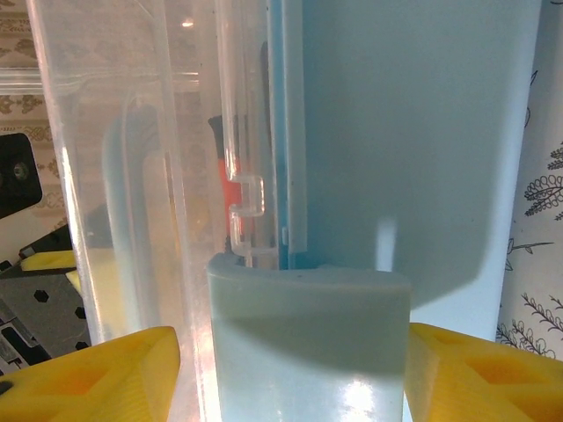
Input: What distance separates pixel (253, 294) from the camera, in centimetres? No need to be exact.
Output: 8
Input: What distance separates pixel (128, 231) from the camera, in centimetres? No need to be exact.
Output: 10
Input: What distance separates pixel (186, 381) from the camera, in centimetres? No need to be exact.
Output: 11
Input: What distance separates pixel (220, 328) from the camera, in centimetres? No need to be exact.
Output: 8
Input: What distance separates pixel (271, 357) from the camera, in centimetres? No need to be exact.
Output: 8
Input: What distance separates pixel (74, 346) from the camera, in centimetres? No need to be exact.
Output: 14
